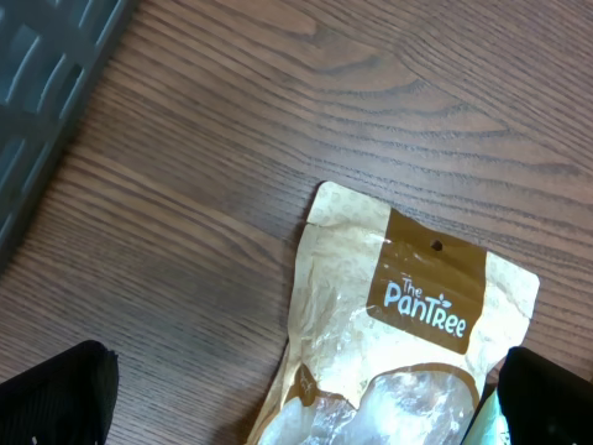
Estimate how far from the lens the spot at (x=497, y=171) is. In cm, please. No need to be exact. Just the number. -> 24
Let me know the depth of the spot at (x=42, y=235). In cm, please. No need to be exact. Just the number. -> 23
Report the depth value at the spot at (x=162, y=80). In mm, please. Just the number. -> 224
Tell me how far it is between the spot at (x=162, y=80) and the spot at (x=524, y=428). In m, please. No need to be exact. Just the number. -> 0.22
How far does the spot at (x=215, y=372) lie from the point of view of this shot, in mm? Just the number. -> 240
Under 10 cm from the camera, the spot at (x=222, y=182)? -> No
